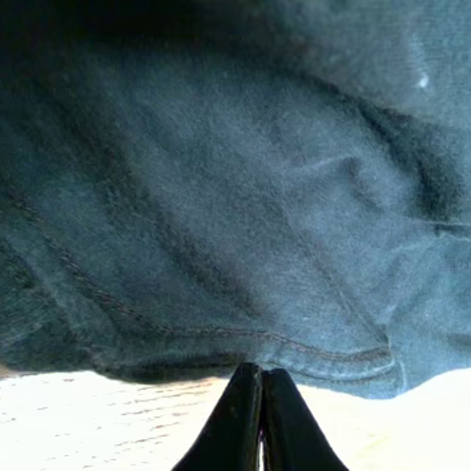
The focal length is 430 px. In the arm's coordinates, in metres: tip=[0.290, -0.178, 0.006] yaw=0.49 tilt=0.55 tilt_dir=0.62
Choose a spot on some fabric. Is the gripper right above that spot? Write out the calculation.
Fabric: at (197, 182)
Where the gripper would land: (228, 346)
Offset right in the picture ≈ -0.006 m
Offset up in the picture ≈ 0.043 m
Picture right, in the arm's axes = (cos(yaw), sin(yaw)) = (cos(0.49), sin(0.49)) = (0.882, 0.471)
Picture up, in the arm's axes = (-sin(yaw), cos(yaw)) = (-0.471, 0.882)
Move = offset right · picture right + offset up · picture up = -0.006 · (0.882, 0.471) + 0.043 · (-0.471, 0.882) = (-0.026, 0.035) m
New position = tip + move = (0.290, -0.178) + (-0.026, 0.035) = (0.264, -0.143) m
Length of the move = √((-0.026)² + 0.035²) = 0.044 m
Lined up (within 0.02 m)? 0.044 ≥ 0.02, so no
